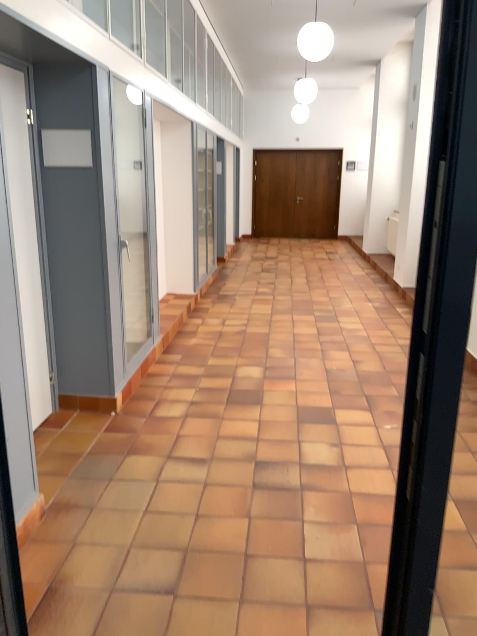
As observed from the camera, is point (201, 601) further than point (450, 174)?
Yes

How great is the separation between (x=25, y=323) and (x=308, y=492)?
1.66 m

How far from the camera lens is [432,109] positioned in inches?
37.8

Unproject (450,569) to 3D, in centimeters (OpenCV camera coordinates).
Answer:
(88, 106, 219)

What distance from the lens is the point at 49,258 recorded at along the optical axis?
340 centimetres

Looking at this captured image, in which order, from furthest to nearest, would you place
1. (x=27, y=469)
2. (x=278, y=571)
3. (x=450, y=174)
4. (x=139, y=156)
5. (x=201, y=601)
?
(x=139, y=156) → (x=278, y=571) → (x=201, y=601) → (x=27, y=469) → (x=450, y=174)

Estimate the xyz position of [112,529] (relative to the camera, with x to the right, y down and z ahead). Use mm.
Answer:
(-567, 984, 2395)

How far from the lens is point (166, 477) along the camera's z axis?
9.26 feet

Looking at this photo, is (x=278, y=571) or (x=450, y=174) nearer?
(x=450, y=174)

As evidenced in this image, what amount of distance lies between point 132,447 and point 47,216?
1524mm

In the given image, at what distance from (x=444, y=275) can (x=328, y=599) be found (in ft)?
5.13

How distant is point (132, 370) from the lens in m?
4.27

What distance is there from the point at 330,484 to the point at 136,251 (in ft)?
8.31

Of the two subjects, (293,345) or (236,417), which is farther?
(293,345)

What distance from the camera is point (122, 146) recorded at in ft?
13.1

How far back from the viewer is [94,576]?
2111mm

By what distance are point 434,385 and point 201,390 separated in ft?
10.0

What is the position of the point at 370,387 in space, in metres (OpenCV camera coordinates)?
(1.02, 0.59, 4.07)

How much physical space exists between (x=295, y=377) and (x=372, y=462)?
132cm

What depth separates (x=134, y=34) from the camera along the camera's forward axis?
4324mm

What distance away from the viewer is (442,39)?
3.06 ft

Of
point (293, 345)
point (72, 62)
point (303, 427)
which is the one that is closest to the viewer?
point (72, 62)

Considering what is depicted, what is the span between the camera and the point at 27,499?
65.4 inches
